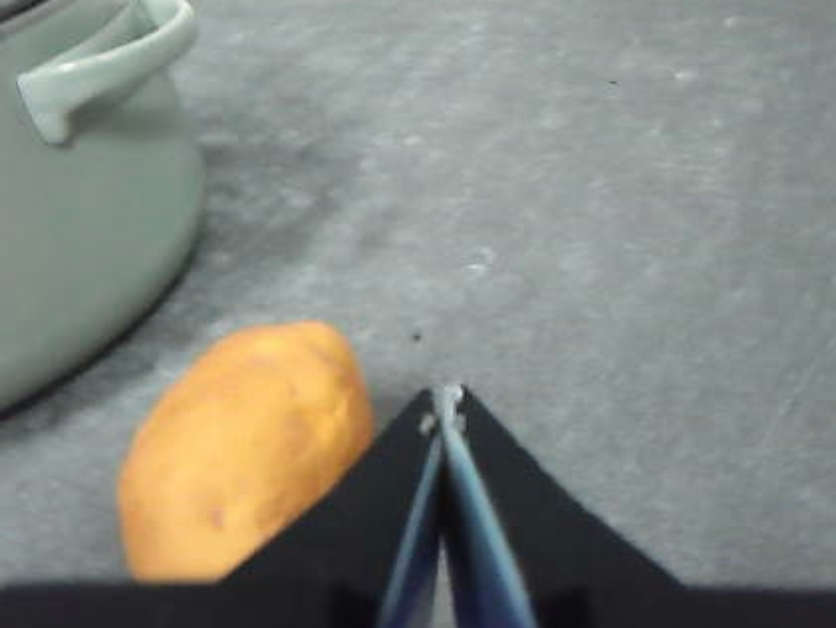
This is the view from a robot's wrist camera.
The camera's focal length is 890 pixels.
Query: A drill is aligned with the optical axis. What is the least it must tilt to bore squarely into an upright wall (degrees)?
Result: Roughly 37°
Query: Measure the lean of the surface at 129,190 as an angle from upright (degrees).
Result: Roughly 3°
